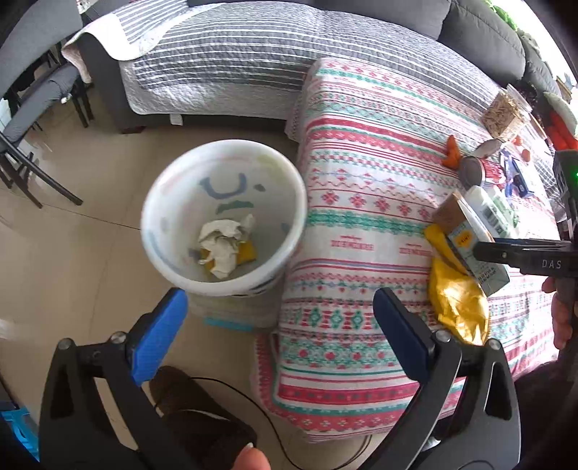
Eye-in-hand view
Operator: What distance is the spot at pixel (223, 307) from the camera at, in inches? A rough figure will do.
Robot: Maybe 14 in.
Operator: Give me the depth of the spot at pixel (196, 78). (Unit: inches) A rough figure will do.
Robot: Its depth is about 18 in.
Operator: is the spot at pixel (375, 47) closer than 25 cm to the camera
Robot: No.
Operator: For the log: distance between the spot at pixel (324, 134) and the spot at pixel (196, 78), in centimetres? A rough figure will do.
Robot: I get 44 cm.
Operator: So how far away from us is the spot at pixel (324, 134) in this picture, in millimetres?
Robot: Maybe 258 mm.
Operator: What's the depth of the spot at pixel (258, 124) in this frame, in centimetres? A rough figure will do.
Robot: About 61 cm.
